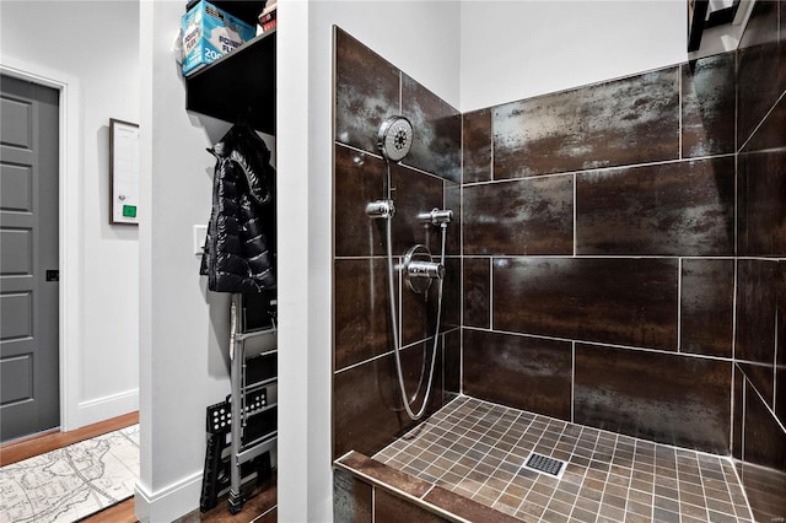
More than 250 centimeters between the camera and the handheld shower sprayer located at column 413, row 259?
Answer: No.
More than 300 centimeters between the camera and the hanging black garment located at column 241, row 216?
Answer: No.
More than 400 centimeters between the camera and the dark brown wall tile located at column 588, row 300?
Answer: No.
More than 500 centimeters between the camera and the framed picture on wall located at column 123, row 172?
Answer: No.
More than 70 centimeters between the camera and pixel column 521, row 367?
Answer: Yes.
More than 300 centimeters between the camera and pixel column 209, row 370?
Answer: No.
